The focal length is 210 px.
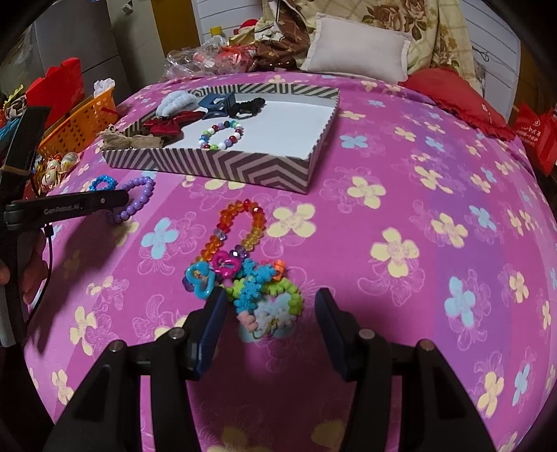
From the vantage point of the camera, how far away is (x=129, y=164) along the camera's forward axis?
242mm

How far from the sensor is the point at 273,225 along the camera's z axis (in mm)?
164

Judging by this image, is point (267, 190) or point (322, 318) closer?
point (322, 318)

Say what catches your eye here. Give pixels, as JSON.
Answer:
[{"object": "red cushion", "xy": [456, 94]}, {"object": "colourful charm bracelet", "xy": [244, 257]}]

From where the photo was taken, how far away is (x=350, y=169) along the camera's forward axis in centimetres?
19.6

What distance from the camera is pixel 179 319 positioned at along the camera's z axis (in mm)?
126

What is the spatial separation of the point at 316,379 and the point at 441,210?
18.6 cm

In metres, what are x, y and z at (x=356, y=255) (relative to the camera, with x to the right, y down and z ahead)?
(0.062, 0.013, 0.142)

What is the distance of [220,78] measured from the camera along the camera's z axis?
54.4 cm

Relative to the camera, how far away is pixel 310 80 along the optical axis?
1.280 feet

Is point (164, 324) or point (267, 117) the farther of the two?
point (267, 117)

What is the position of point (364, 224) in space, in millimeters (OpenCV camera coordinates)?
(76, -11, 156)

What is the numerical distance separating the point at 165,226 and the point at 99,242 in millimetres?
91

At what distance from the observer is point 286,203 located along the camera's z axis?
17.6 centimetres

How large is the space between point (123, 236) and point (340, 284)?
19.9cm

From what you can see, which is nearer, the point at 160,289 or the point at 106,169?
the point at 160,289

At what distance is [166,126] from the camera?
259 millimetres

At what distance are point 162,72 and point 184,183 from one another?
1604 millimetres
